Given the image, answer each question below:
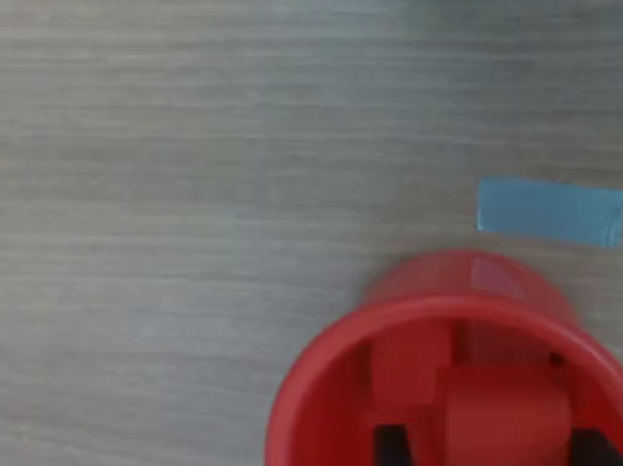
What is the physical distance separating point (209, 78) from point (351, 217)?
66 millimetres

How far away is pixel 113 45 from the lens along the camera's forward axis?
0.823ft

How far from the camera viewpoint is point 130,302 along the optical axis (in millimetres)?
274

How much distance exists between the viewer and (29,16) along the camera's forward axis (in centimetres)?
25.5

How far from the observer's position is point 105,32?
0.250 metres

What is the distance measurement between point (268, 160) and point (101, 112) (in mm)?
61

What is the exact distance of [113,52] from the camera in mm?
252

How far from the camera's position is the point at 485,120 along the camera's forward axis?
22.9 centimetres

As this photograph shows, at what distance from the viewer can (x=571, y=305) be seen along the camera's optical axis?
0.236 m

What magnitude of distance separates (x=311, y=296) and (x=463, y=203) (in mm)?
62

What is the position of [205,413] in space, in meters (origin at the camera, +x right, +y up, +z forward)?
(-0.039, -0.066, 0.278)

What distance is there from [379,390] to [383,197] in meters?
0.062

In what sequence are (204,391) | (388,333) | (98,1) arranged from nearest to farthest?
(388,333) < (98,1) < (204,391)

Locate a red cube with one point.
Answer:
(504, 439)

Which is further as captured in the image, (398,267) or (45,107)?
(45,107)

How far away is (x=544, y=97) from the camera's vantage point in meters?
0.223

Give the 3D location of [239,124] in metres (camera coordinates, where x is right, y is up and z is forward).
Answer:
(-0.024, 0.036, 0.248)

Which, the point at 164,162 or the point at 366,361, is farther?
the point at 164,162
